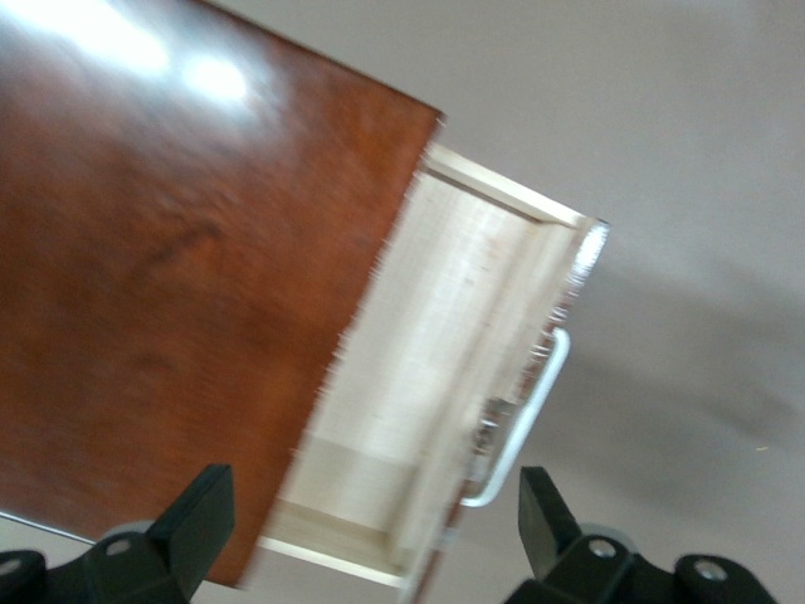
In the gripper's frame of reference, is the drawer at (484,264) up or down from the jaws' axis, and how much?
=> Up 76 mm.
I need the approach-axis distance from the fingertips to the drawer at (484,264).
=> Around 238 mm.
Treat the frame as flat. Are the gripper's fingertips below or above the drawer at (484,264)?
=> Below.
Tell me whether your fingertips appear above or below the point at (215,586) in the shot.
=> Above.
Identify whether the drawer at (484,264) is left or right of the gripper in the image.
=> Right.
